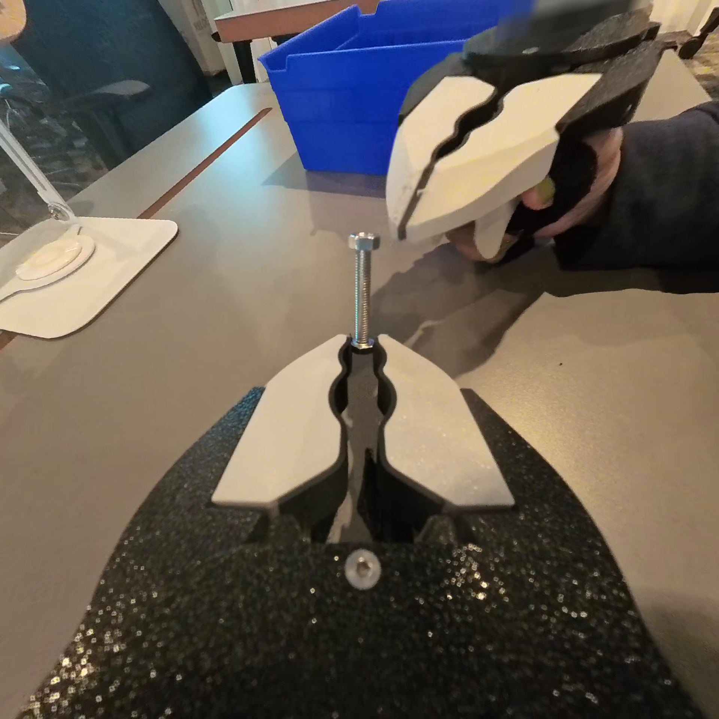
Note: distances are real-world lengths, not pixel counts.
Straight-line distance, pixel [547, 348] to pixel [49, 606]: twenty-nine centimetres.
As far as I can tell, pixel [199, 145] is forty-seven centimetres from the camera.
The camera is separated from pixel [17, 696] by twelve centimetres.
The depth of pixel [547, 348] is eighteen centimetres.
